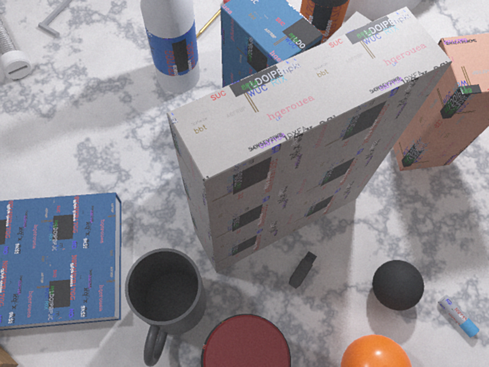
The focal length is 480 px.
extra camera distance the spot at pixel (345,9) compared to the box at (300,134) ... 30.2 cm
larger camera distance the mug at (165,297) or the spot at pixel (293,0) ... the spot at pixel (293,0)
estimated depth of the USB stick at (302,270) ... 56.9 cm
